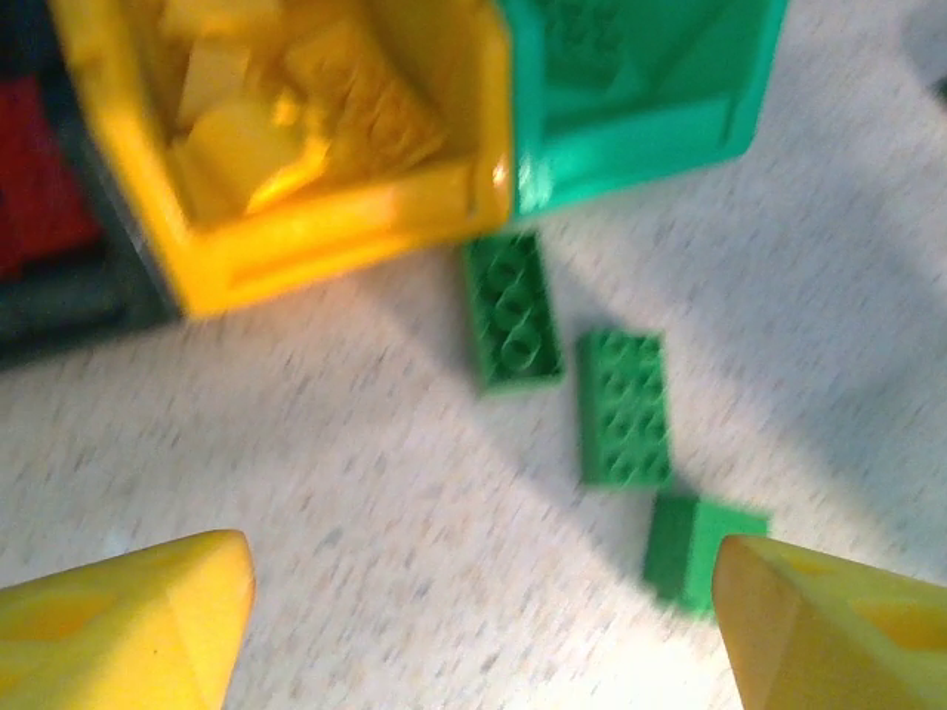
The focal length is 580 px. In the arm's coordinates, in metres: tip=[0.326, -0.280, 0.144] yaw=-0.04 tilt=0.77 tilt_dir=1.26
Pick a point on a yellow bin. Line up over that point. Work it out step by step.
Yellow bin: pixel (317, 244)
Spot straight below the gripper: (395, 533)
Gap right in the picture ≈ -0.035 m
Gap up in the picture ≈ 0.096 m
Picture right, in the arm's axes = (cos(yaw), sin(yaw)) = (cos(-0.04), sin(-0.04)) = (0.999, -0.040)
Picture up, in the arm's axes = (-sin(yaw), cos(yaw)) = (0.040, 0.999)
Move = gap right × picture right + gap up × picture up = -0.035 × (0.999, -0.040) + 0.096 × (0.040, 0.999) = (-0.031, 0.097) m
Goal = tip + move = (0.326, -0.280) + (-0.031, 0.097) = (0.295, -0.183) m
Length of the move = √((-0.031)² + 0.097²) = 0.102 m
Lined up before moving (within 0.02 m)? 0.102 ≥ 0.02, so no
